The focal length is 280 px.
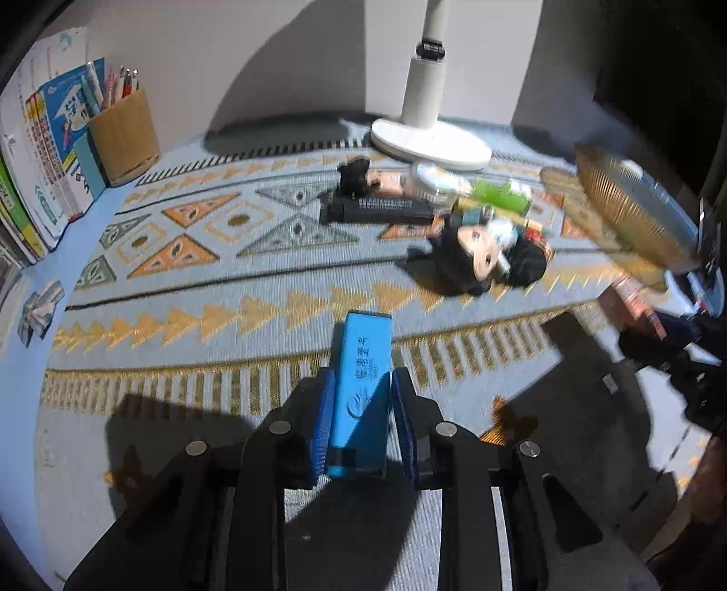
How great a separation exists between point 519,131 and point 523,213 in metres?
0.329

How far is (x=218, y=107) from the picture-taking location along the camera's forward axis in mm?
289

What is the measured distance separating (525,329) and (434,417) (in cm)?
11.1

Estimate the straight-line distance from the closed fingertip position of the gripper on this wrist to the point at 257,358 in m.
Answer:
0.054

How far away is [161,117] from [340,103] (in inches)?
10.76

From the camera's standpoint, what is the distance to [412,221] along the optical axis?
20.4 centimetres

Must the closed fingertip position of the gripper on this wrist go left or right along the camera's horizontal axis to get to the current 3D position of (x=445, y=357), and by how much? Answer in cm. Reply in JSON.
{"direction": "right", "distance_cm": 4.6}

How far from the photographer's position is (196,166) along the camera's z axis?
26.5cm

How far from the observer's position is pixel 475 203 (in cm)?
20.2

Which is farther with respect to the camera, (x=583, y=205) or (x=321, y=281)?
(x=583, y=205)

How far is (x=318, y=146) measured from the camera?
11.42 inches

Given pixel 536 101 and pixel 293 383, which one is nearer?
pixel 293 383

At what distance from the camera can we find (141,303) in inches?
5.87

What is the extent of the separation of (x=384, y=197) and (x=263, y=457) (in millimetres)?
193

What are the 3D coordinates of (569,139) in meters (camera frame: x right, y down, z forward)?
(0.445, -0.349, 0.393)

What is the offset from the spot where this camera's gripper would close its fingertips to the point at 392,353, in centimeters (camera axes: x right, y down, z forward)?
(1.7, -0.9, 1.3)

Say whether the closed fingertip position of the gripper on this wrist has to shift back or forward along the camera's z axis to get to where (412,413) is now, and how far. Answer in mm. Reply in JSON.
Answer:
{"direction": "back", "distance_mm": 45}

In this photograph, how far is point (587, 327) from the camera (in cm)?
16.0

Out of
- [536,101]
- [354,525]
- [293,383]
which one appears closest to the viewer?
[354,525]

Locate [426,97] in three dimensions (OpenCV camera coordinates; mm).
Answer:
(82, -256, 273)

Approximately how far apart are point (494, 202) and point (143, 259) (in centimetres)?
29.5

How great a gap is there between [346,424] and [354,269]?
99 mm

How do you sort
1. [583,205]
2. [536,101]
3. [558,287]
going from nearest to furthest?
[558,287], [583,205], [536,101]

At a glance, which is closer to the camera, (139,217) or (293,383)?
(293,383)

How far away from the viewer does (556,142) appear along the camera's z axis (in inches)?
15.80

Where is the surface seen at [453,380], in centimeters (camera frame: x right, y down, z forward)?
(4.8, 4.0, 13.6)

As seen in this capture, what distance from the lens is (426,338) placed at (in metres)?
0.150
